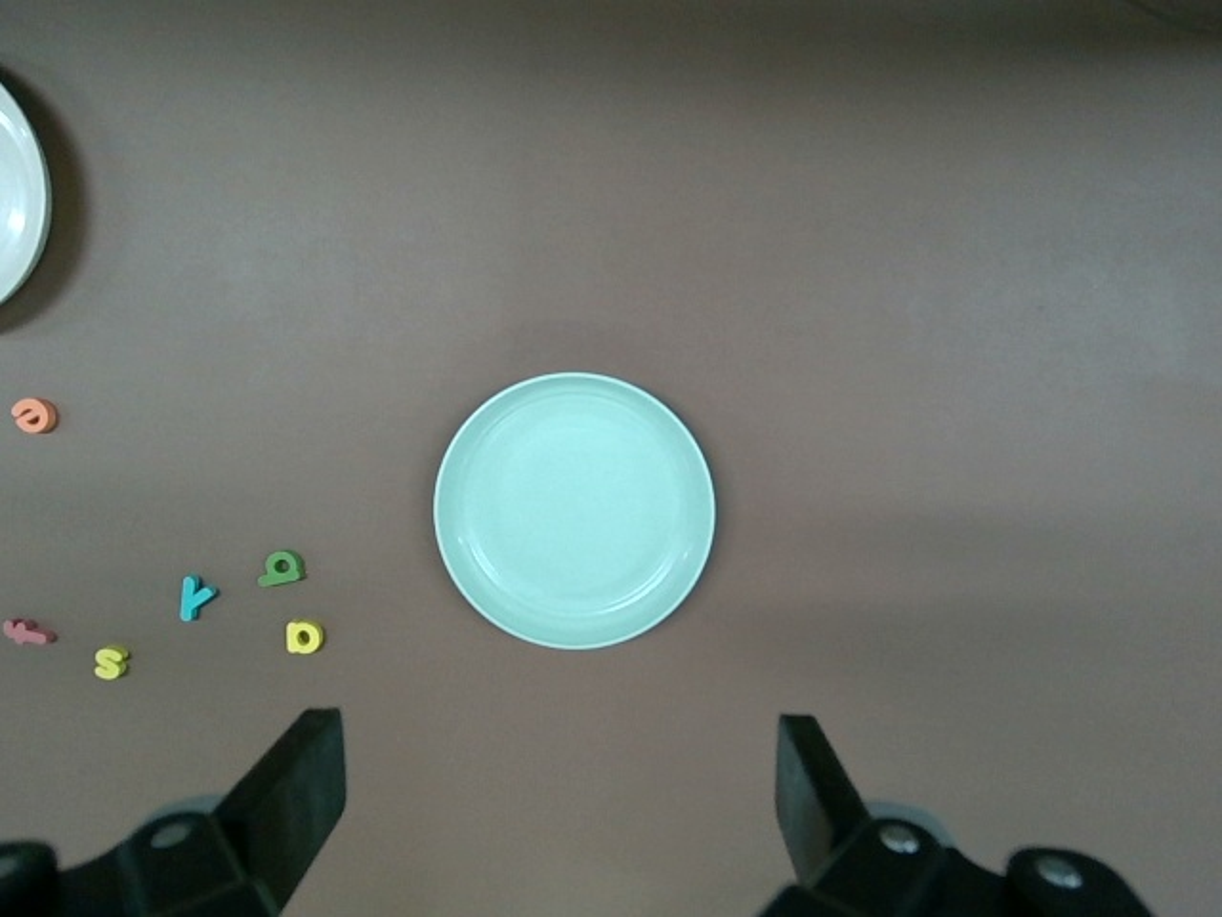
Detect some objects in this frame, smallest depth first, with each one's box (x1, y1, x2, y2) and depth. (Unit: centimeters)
orange letter: [11, 397, 57, 434], 53.9 cm
turquoise plate: [433, 373, 714, 650], 54.1 cm
yellow letter: [94, 644, 130, 680], 56.1 cm
yellow letter: [286, 621, 325, 655], 56.4 cm

